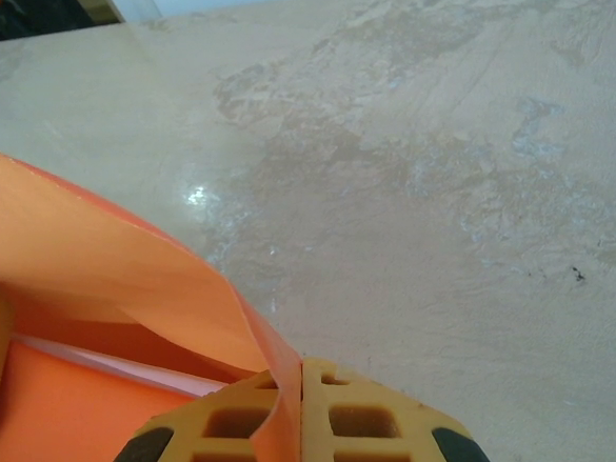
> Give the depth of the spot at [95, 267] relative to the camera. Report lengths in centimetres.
11.2
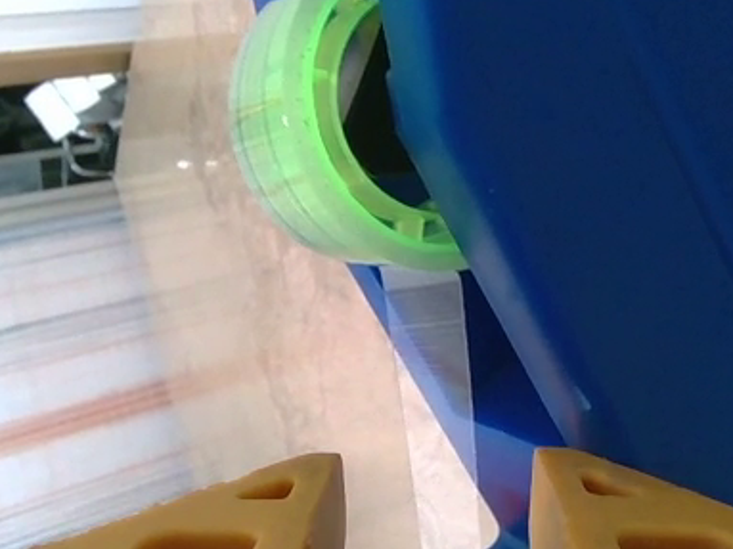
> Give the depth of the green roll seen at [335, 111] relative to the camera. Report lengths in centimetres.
8.1
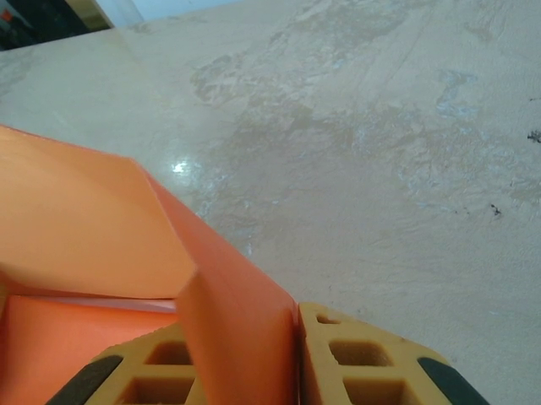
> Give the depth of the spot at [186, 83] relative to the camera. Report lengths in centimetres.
40.6
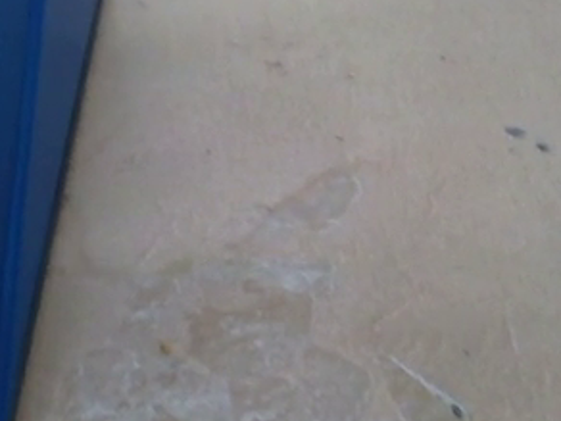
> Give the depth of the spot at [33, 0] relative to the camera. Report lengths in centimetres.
16.6
